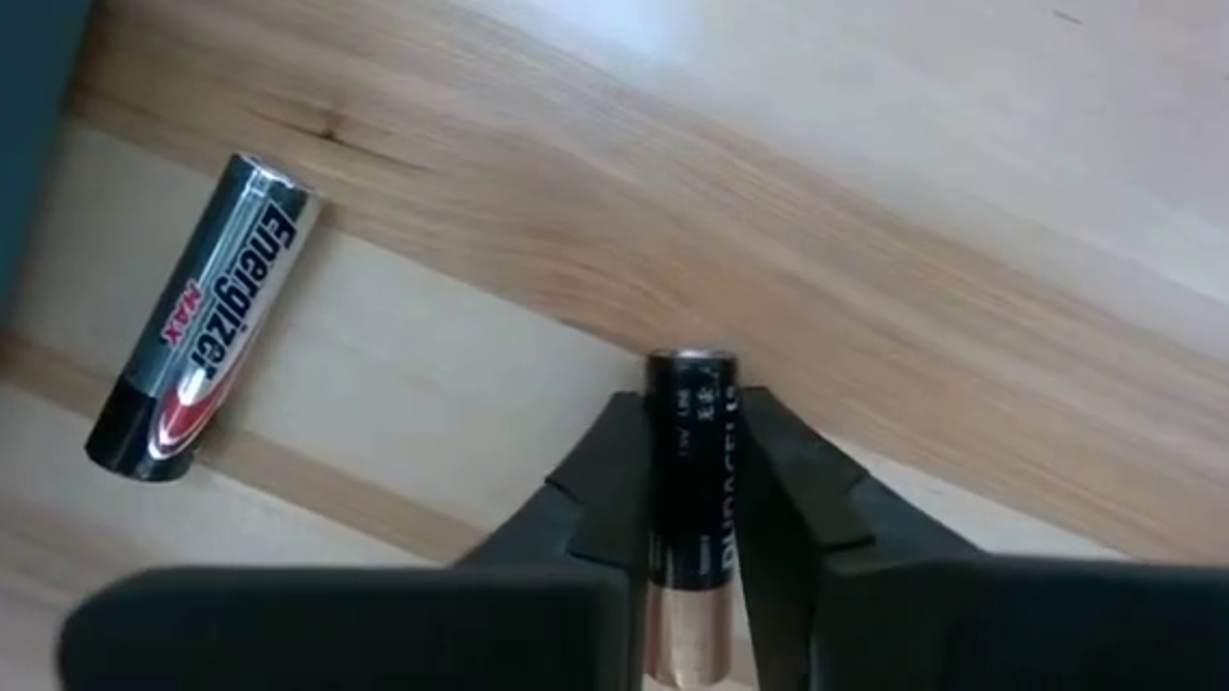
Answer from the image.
Question: Roughly how long would you say the silver battery at pixel (206, 318) is?
1: 2 cm 2: 5 cm 3: 10 cm
Answer: 2

Question: Let me know the depth of the black-and-copper battery at pixel (692, 497).
1: 9 cm 2: 17 cm
Answer: 1

Question: How far from the camera would you say the silver battery at pixel (206, 318) is?
1: 10 cm 2: 3 cm 3: 6 cm
Answer: 1

